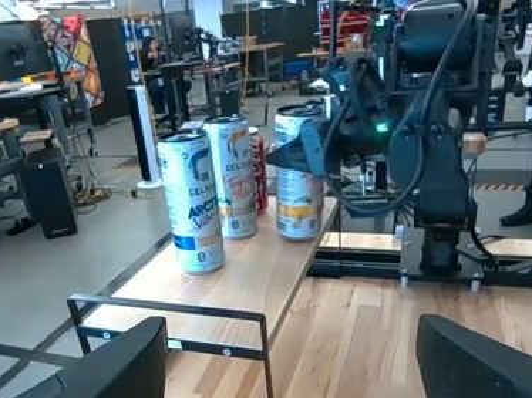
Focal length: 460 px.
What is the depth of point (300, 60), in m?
4.472
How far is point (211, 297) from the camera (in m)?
0.487
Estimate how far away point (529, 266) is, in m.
0.711
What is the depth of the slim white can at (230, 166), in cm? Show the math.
True size ≈ 15.6 cm
Edge pixels: (224, 115), (240, 238)
Size in the image = sqrt((240 - 224)^2 + (238 - 115)^2) = 124 px
Depth = focal length * true size / size in the image = 460 * 15.6 / 124 = 57.9 cm
